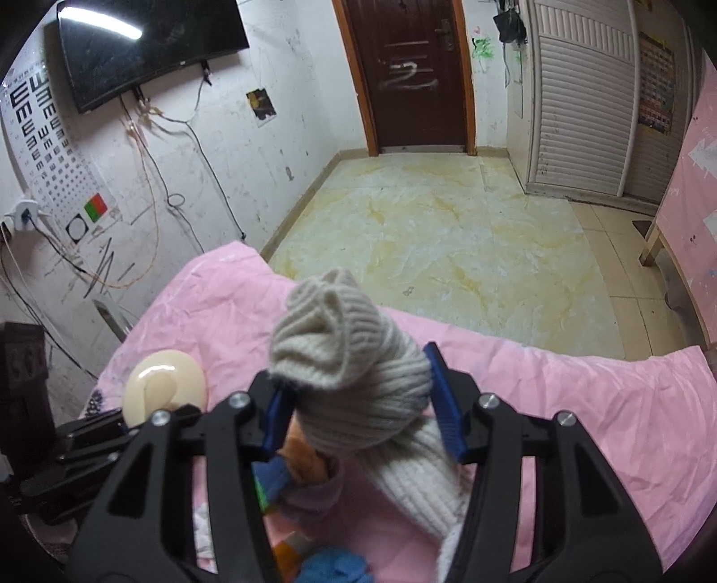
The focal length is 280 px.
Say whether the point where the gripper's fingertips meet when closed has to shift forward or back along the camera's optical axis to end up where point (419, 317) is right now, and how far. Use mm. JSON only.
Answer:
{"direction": "forward", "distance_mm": 60}

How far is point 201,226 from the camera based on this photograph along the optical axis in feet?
3.367

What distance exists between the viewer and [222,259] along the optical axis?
291mm

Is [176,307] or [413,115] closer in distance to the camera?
[176,307]

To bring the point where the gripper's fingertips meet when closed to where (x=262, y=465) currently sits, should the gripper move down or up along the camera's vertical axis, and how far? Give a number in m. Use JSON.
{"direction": "down", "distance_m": 0.049}

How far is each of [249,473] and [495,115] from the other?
2.346 meters

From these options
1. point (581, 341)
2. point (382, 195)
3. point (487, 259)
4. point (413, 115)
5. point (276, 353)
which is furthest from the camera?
point (413, 115)

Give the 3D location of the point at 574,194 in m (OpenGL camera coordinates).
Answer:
(1.376, 0.575, -1.340)

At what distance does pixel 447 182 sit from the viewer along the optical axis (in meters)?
1.722

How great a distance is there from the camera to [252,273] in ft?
0.809

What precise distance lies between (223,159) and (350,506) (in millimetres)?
1369

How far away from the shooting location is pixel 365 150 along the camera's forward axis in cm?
223.1

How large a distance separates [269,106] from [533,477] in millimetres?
1810

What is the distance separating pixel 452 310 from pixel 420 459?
103.6 centimetres

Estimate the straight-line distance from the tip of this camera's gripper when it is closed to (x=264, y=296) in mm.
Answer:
125

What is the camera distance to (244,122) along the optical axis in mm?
1174

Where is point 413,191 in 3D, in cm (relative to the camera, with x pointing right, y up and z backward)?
(32.5, 59.2, -171.2)

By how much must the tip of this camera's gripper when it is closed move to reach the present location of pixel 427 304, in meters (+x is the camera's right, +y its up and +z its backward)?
(0.260, -0.051, -0.980)

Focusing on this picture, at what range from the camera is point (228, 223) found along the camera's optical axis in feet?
3.886

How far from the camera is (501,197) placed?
151.0 centimetres

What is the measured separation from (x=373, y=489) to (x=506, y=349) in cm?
11.2

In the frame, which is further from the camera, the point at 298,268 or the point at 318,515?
the point at 298,268

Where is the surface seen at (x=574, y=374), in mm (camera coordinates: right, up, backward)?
(128, -56, -124)

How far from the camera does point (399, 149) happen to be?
2167 mm

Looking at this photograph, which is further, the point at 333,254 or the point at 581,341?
the point at 333,254

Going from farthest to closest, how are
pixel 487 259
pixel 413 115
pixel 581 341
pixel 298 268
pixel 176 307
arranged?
pixel 413 115, pixel 298 268, pixel 487 259, pixel 581 341, pixel 176 307

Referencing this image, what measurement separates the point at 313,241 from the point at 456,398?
60.17 inches
